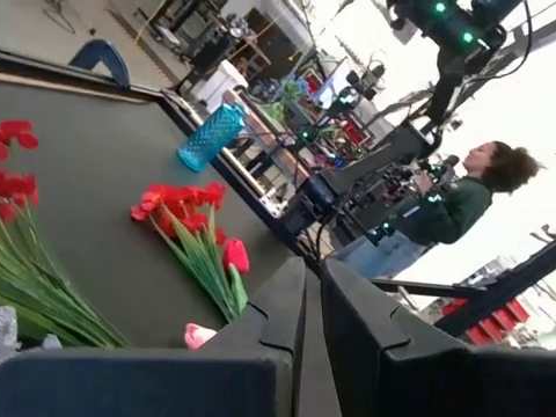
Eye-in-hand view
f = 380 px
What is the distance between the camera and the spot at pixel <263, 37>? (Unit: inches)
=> 194.8in
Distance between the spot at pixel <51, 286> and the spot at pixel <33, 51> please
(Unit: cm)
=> 288.8cm
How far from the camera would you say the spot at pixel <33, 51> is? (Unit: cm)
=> 247.3cm
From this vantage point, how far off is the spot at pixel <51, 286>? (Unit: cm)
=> 23.7cm
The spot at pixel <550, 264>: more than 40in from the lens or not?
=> No
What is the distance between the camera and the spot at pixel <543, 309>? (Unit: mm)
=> 4860mm
